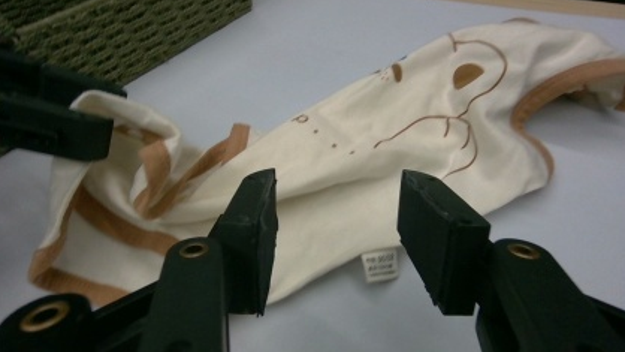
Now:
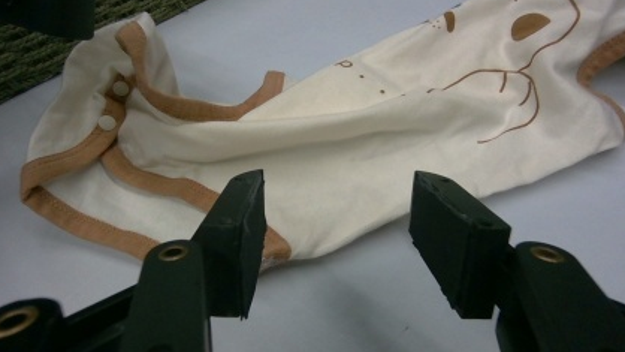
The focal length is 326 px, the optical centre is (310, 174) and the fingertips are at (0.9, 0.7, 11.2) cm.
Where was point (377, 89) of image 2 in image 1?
[329, 143]
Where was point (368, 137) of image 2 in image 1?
[322, 189]
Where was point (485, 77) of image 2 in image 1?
[430, 123]
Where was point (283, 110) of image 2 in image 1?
[245, 168]
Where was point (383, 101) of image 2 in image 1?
[335, 155]
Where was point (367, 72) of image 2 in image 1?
[321, 126]
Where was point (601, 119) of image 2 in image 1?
[526, 163]
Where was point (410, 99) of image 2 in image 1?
[360, 152]
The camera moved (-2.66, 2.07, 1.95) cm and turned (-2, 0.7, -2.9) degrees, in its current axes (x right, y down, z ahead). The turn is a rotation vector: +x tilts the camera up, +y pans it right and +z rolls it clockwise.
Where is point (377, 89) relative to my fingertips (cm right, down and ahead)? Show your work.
In image 1: (329, 143)
Lens distortion: small
Without the rotation = (329, 143) rotated by (2, -0.7, 2.9) degrees = (327, 132)
Disparity in x = 327 - 377 = -50 px
Pixels from centre = 327 - 310 = 17 px
Depth = (focal length * move right - pixels from centre * move ahead) / disparity = (326 * (-2.66) - 17 * 1.95) / (-50) = (-867.16 - 33.15) / (-50) = -900.31 / (-50) = 18.0 cm
Right of the camera = (x - centre x) * depth / focal length = (377 - 310) * 18.0 / 326 = 3.7 cm
Down from the camera = (y - centre y) * depth / focal length = (89 - 174) * 18.0 / 326 = -4.7 cm
Offset = (right, down, depth) - fingertips = (3.7, -4.7, 18.0) - (0.9, 0.7, 11.2) = (2.8, -5.4, 6.8) cm
Is that point where the fingertips would close? no
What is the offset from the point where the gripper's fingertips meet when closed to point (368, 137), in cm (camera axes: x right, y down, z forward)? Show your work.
In image 1: (322, 189)
Lens distortion: small
Without the rotation = (322, 189) rotated by (2, -0.7, 2.9) degrees = (318, 178)
Disparity in x = 318 - 368 = -50 px
Pixels from centre = 318 - 310 = 8 px
Depth = (focal length * move right - pixels from centre * move ahead) / disparity = (326 * (-2.66) - 8 * 1.95) / (-50) = (-867.16 - 15.6) / (-50) = -882.76 / (-50) = 17.7 cm
Right of the camera = (x - centre x) * depth / focal length = (368 - 310) * 17.7 / 326 = 3.1 cm
Down from the camera = (y - centre y) * depth / focal length = (137 - 174) * 17.7 / 326 = -2.0 cm
Offset = (right, down, depth) - fingertips = (3.1, -2.0, 17.7) - (0.9, 0.7, 11.2) = (2.2, -2.7, 6.5) cm
Is that point where the fingertips would close? no
